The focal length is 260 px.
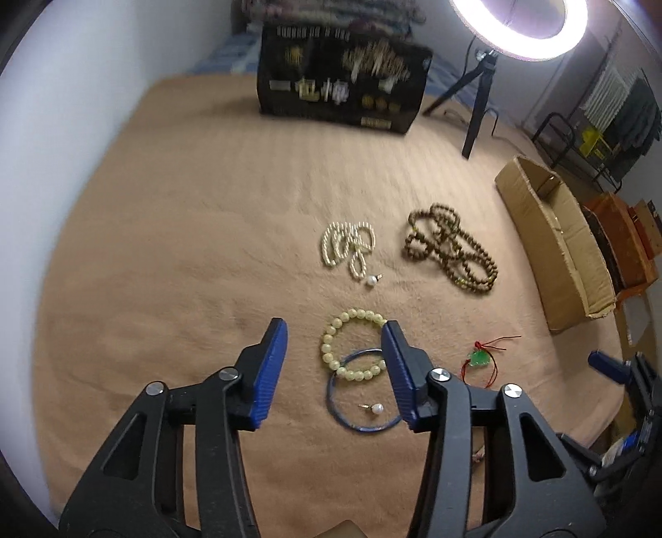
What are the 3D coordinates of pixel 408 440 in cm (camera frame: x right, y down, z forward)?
(6.2, 14.5, 16.2)

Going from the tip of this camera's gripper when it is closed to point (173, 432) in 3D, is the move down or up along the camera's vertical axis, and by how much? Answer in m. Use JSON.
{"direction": "down", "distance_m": 0.018}

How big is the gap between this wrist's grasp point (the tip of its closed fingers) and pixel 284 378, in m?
0.08

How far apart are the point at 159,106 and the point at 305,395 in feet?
1.61

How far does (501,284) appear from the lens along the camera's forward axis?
0.805 feet

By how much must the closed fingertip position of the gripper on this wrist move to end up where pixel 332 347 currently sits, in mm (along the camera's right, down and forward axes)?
(1, 32, 61)

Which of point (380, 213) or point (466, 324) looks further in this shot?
point (380, 213)

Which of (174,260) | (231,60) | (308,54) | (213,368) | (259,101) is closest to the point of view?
(213,368)

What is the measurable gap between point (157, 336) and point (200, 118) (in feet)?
1.03

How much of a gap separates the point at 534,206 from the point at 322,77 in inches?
13.05

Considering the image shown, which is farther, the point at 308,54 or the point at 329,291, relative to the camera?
the point at 308,54

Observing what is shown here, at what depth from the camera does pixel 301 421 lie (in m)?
0.16

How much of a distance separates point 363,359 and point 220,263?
14.4 centimetres

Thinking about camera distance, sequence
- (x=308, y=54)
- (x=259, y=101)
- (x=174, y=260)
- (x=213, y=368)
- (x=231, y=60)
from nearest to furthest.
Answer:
(x=213, y=368) < (x=174, y=260) < (x=308, y=54) < (x=259, y=101) < (x=231, y=60)

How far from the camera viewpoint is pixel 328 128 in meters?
0.33

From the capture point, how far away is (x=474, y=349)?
0.672 feet

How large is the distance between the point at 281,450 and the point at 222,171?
27.9cm

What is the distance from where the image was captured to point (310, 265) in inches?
8.71

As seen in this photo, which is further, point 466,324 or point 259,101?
point 259,101

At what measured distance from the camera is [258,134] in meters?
0.30

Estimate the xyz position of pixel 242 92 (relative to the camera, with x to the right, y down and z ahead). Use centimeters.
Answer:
(-15.7, -29.7, 35.6)

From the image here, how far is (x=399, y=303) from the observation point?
8.57 inches

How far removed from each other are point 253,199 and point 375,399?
217 mm

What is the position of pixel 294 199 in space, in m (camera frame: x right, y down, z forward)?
(-0.038, -0.063, 0.253)

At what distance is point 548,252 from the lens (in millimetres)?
231

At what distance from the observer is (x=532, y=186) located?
0.34 meters

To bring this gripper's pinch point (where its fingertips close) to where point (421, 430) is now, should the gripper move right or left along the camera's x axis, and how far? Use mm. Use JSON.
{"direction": "right", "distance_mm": 28}
